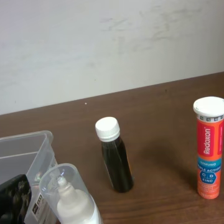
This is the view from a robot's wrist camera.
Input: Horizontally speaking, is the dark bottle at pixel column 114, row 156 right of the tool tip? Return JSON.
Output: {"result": false}
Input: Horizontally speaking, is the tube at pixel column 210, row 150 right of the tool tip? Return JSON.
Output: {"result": true}
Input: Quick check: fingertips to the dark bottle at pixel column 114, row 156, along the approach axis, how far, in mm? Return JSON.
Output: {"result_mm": 147}
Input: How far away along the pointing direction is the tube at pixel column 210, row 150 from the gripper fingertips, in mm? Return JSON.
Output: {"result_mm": 113}
